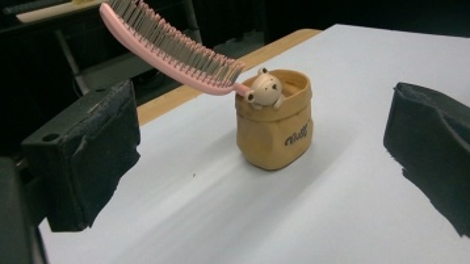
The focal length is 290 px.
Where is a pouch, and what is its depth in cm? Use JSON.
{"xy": [275, 121], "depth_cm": 26.4}
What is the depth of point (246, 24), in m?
2.592
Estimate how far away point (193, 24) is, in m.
1.837
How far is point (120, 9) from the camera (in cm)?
19.1
